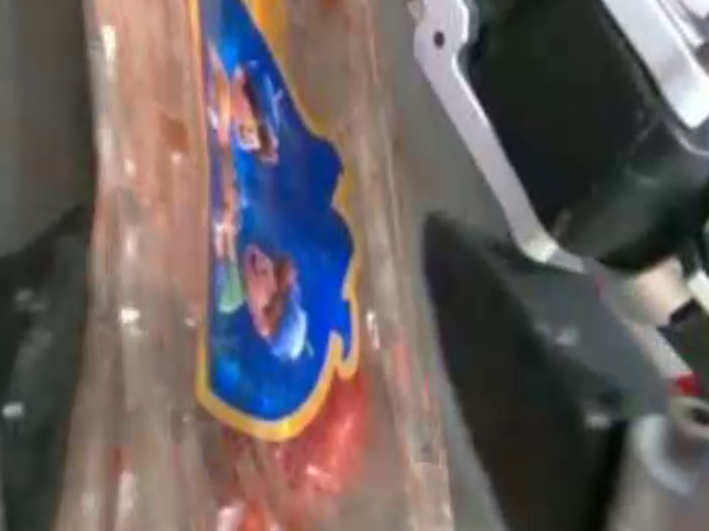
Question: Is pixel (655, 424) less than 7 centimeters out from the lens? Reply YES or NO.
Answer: NO.

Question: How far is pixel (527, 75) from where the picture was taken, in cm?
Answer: 14

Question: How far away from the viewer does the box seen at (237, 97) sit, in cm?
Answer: 13

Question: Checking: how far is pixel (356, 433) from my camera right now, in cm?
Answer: 15

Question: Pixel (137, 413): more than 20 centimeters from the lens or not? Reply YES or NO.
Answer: NO.

